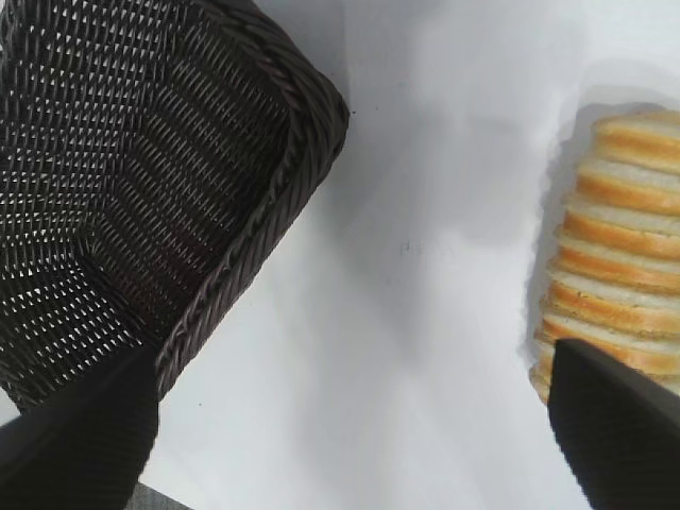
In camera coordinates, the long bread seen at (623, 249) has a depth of 266 millimetres.
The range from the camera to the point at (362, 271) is 370 millimetres.
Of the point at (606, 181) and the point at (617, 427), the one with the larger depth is the point at (606, 181).
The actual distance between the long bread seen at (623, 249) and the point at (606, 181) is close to 34 millimetres.
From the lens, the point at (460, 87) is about 330 millimetres away.
